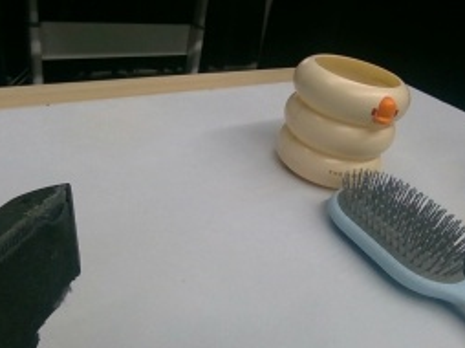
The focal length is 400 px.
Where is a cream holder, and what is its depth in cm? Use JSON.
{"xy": [348, 103], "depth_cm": 31.6}
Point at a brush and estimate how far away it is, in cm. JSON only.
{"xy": [409, 235], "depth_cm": 28.2}
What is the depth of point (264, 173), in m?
0.365
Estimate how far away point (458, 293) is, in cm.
25.4
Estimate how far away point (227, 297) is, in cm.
23.3
